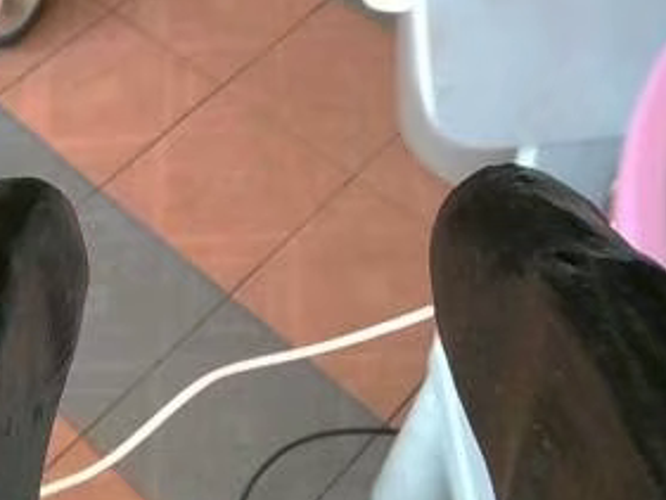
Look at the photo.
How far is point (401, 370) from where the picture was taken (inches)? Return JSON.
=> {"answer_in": 37}
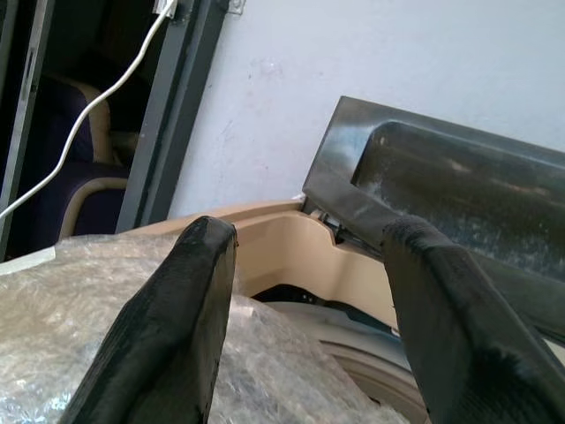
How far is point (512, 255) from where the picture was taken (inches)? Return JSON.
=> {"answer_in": 15}
